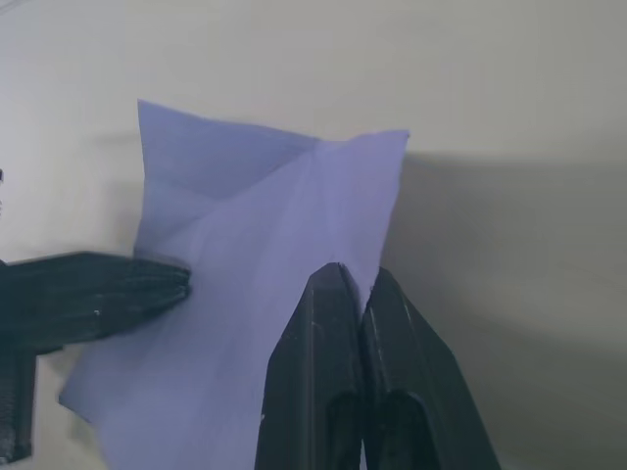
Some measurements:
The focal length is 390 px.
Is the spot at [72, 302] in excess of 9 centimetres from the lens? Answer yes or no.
yes

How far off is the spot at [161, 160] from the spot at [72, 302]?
Best guess: 6.4 centimetres.

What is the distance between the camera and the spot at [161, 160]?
15.5 centimetres.

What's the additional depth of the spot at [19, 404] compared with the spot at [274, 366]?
The spot at [19, 404] is farther by 8.2 centimetres.

